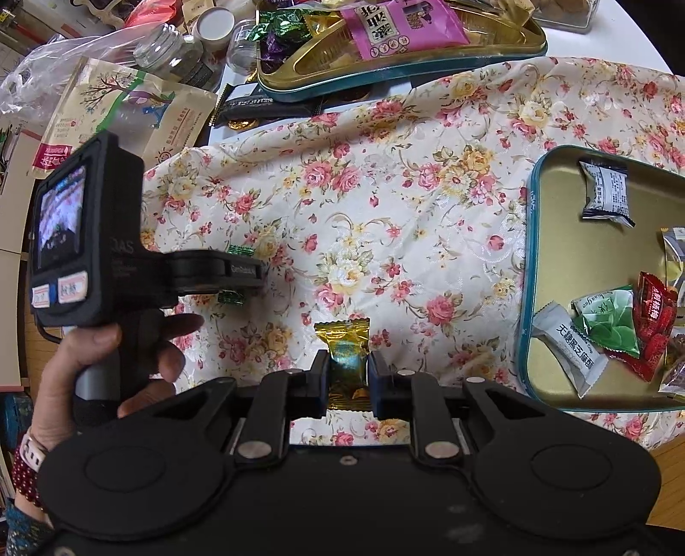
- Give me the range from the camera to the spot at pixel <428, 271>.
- roughly 10.0in
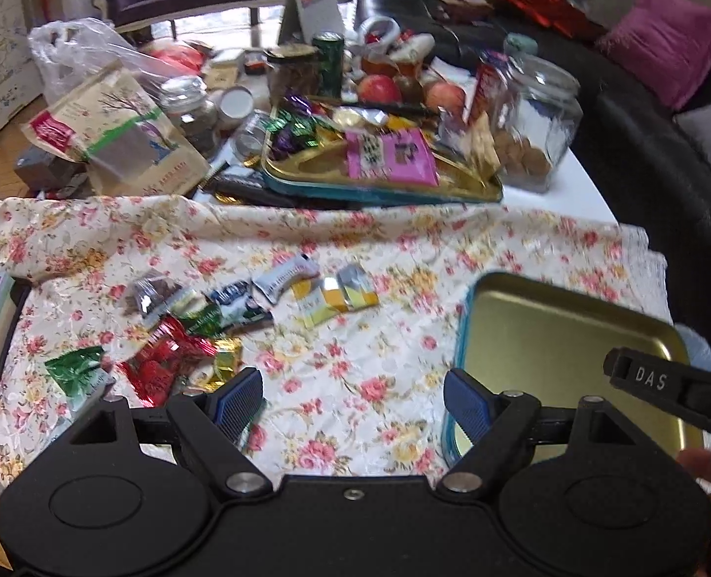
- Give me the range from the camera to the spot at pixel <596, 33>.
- roughly 43.9in
